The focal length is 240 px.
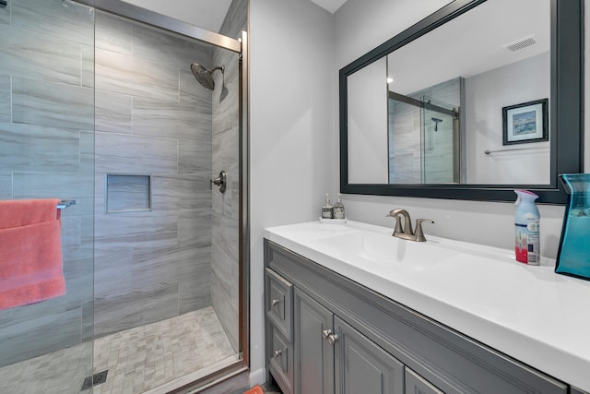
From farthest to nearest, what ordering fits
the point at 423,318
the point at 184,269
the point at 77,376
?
1. the point at 184,269
2. the point at 77,376
3. the point at 423,318

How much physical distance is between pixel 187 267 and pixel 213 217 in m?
0.48

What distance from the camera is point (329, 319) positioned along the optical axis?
89 centimetres

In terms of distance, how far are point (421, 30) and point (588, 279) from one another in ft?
3.75

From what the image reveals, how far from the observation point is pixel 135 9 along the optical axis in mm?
1100

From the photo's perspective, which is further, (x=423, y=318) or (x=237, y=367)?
(x=237, y=367)

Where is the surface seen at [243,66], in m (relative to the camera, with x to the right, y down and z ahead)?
(-0.28, -0.72, 1.32)

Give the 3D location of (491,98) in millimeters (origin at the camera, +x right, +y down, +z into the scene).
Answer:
(759, -380, 917)

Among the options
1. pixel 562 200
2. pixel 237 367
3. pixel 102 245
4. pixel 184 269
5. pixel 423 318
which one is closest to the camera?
pixel 423 318

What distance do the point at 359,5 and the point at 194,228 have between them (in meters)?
2.03

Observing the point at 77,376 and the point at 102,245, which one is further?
the point at 102,245

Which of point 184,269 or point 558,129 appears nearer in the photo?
point 558,129

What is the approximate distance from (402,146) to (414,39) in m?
0.52

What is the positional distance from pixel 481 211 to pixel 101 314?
2.43 m

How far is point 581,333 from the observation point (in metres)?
0.41

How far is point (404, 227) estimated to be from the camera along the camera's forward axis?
114 centimetres

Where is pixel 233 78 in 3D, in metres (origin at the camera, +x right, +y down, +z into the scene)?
(-0.38, -0.73, 1.48)

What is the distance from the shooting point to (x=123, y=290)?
182cm

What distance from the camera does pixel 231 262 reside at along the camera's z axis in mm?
1583

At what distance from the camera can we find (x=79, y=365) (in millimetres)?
1062

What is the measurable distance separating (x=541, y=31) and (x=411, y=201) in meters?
0.75

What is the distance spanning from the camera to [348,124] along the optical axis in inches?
62.1

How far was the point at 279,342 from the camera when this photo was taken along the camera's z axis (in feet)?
4.00
